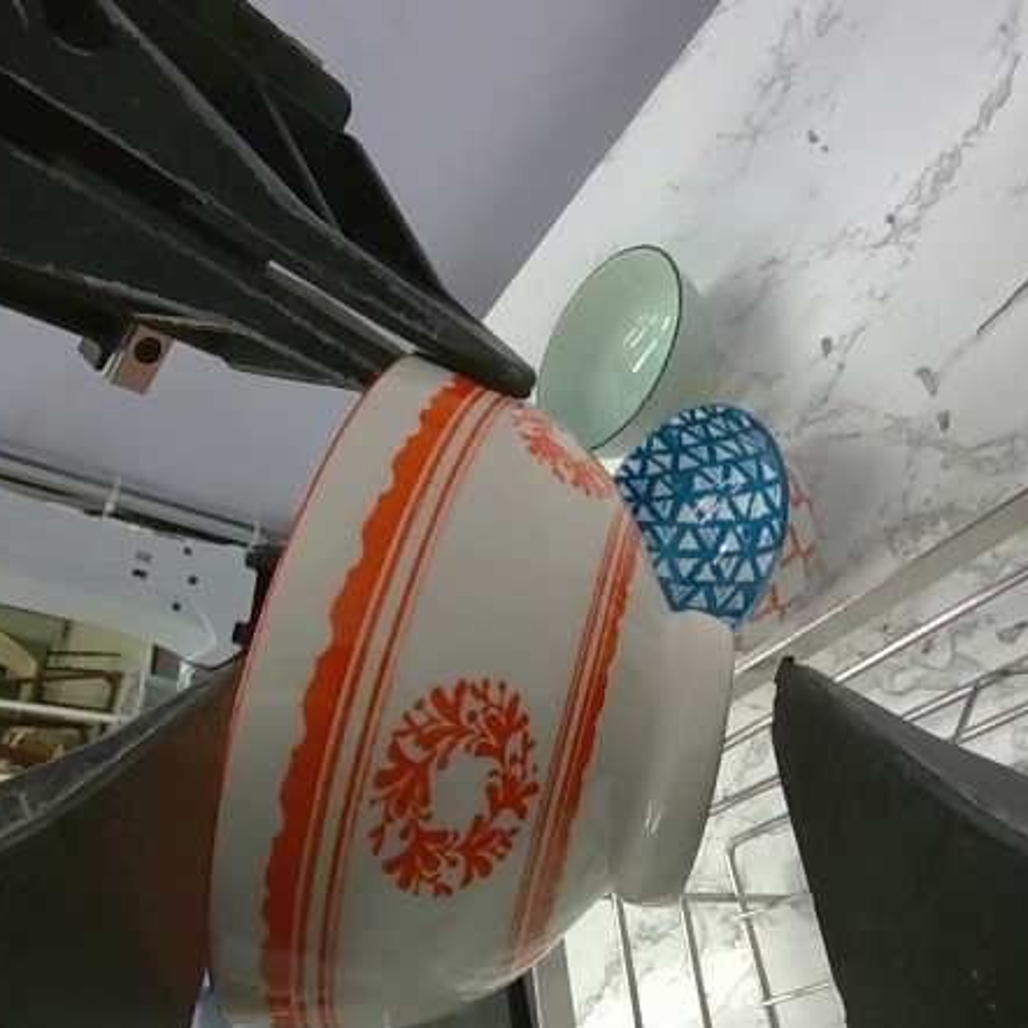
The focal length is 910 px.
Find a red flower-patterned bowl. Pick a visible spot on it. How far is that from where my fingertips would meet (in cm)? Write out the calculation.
Where the fingertips would meet: pixel (514, 687), depth ≈ 14.9 cm
Red flower-patterned bowl: pixel (480, 710), depth ≈ 11.1 cm
Forward = object depth - fingertip depth = 11.1 - 14.9 = -3.8 cm
Right of the fingertips ≈ -0.4 cm
Down from the fingertips ≈ -0.2 cm
Distance = sqrt(forward^2 + right^2 + down^2) = sqrt((-3.8)^2 + (-0.4)^2 + (-0.2)^2) = 3.8 cm
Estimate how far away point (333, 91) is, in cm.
18.4
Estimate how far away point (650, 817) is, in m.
0.132
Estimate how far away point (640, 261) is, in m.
0.466
